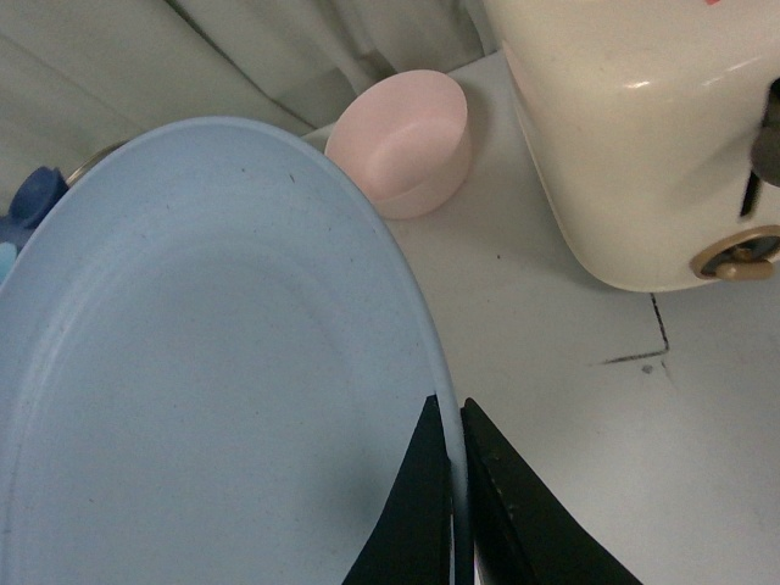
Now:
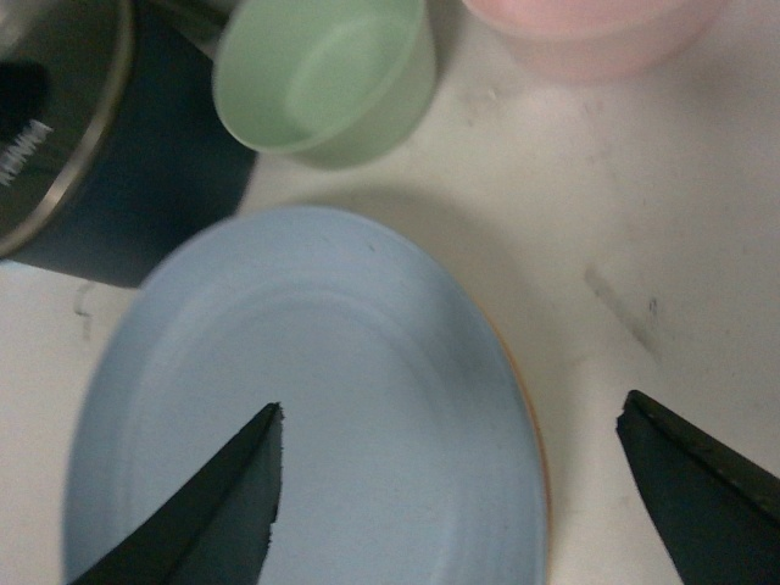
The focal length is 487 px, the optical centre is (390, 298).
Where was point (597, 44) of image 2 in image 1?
[387, 206]
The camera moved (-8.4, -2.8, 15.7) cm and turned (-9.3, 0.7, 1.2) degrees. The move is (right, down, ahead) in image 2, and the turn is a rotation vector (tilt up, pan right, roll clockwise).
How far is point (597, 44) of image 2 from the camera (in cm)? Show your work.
In image 1: (387, 206)
Lens distortion: small
Without the rotation = (387, 206) rotated by (9.3, -0.7, -1.2) degrees = (378, 121)
Disparity in x = 378 - 597 = -219 px
Pixels from centre = 378 - 390 = -12 px
Depth = (focal length · move right - pixels from centre · move ahead) / disparity = (487 · (-8.4) - (-12) · 15.7) / (-219) = (-4090.8 - (-188.4)) / (-219) = -3902.4 / (-219) = 17.8 cm
